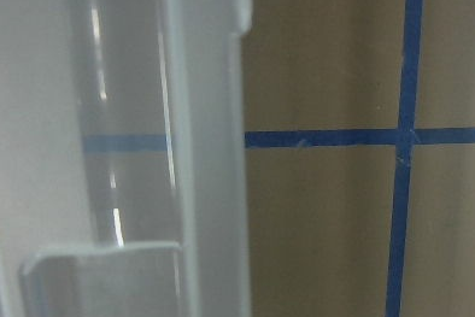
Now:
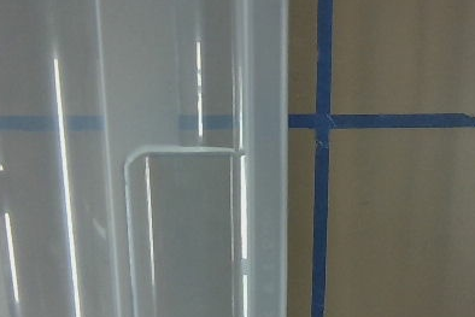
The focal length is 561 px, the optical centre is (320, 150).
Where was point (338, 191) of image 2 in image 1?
[419, 213]
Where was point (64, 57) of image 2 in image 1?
[111, 67]
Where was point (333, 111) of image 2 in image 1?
[417, 125]
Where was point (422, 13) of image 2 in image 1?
out of view
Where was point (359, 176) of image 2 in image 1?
[444, 197]
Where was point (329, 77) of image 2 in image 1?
[415, 86]
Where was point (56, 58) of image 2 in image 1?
[101, 69]
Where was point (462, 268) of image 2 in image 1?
out of view
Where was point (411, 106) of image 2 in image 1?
out of view
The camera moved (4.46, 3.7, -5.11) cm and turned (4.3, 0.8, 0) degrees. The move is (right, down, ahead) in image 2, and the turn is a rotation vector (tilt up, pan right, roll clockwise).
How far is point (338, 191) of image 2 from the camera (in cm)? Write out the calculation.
Match in image 1: (419, 213)
Lens distortion: small
Without the rotation = (419, 213) rotated by (-4.3, -0.8, 0) degrees = (412, 256)
Disparity in x = 412 - 338 = 74 px
Pixels from centre = 412 - 320 = 92 px
Depth = (focal length × move right - pixels from centre × move ahead) / disparity = (561 × 4.46 - 92 × (-5.11)) / 74 = (2502.06 - (-470.12)) / 74 = 2972.18 / 74 = 40.2 cm
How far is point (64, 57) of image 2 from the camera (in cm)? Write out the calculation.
Match in image 1: (111, 67)
Lens distortion: small
Without the rotation = (111, 67) rotated by (-4.3, -0.8, 0) degrees = (104, 109)
Disparity in y = 109 - 57 = 52 px
Pixels from centre = 109 - 150 = -41 px
Depth = (focal length × move down - pixels from centre × move ahead) / disparity = (561 × 3.7 - (-41) × (-5.11)) / 52 = (2075.7 - 209.51) / 52 = 1866.19 / 52 = 35.9 cm
